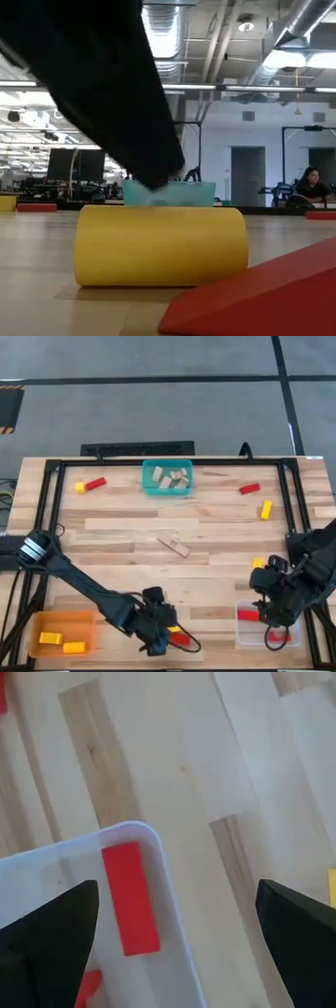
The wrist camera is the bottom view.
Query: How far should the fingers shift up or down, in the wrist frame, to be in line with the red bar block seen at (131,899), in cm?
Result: down by 7.8
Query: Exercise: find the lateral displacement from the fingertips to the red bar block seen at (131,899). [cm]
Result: left by 2.6
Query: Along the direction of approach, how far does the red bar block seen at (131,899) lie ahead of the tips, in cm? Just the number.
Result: 12.4
